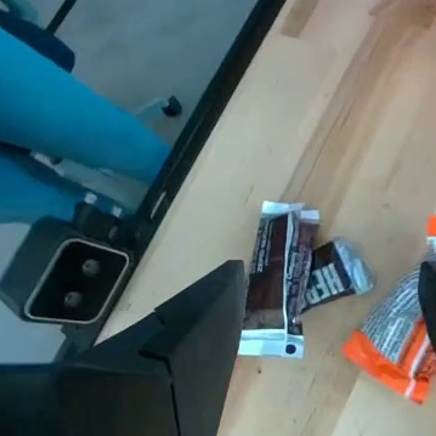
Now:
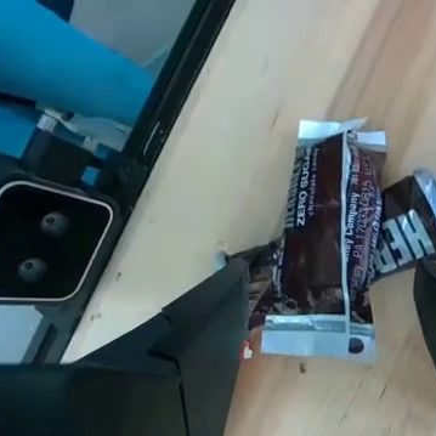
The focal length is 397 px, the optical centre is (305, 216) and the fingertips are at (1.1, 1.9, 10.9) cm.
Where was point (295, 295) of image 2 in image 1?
[253, 317]
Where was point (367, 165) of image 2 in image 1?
[303, 234]
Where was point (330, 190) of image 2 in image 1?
[280, 249]
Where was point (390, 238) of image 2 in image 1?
[316, 281]
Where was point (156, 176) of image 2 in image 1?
[160, 234]
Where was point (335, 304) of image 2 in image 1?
[278, 322]
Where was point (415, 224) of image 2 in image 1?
[333, 272]
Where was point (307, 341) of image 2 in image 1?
[259, 346]
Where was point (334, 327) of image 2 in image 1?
[277, 337]
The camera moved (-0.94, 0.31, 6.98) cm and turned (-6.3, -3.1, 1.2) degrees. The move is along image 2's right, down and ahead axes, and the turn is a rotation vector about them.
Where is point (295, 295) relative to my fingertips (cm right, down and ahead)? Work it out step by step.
Match in image 1: (253, 317)
Lens distortion: small
Without the rotation = (253, 317) rotated by (6.3, 3.1, -1.2) degrees = (277, 272)
Parallax in y = 272 - 295 = -23 px
Pixels from centre = 272 - 216 = 56 px
Depth = (focal length * move down - pixels from centre * move ahead) / parallax = (397 * 0.31 - 56 * 6.98) / (-23) = (123.07 - 390.88) / (-23) = -267.81 / (-23) = 11.6 cm
Right of the camera = (x - centre x) * depth / focal length = (295 - 305) * 11.6 / 397 = -0.3 cm
Down from the camera = (y - centre y) * depth / focal length = (295 - 216) * 11.6 / 397 = 2.3 cm
From the fingertips = (right, down, depth) - fingertips = (-0.3, 2.3, 11.6) - (1.1, 1.9, 10.9) = (-1.4, 0.4, 0.7) cm
If I closed now, would that point be between the fingertips? maybe
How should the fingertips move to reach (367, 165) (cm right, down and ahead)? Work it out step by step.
Match in image 1: (303, 234)
Lens distortion: small
Without the rotation = (303, 234) rotated by (6.3, 3.1, -1.2) degrees = (324, 190)
Parallax in x = 324 - 367 = -43 px
Pixels from centre = 324 - 305 = 19 px
Depth = (focal length * move right - pixels from centre * move ahead) / parallax = (397 * (-0.94) - 19 * 6.98) / (-43) = (-373.18 - 132.62) / (-43) = -505.8 / (-43) = 11.8 cm
Right of the camera = (x - centre x) * depth / focal length = (367 - 305) * 11.8 / 397 = 1.8 cm
Down from the camera = (y - centre y) * depth / focal length = (165 - 216) * 11.8 / 397 = -1.5 cm
From the fingertips = (right, down, depth) - fingertips = (1.8, -1.5, 11.8) - (1.1, 1.9, 10.9) = (0.7, -3.4, 0.9) cm
If I closed now, would that point be between the fingertips? no
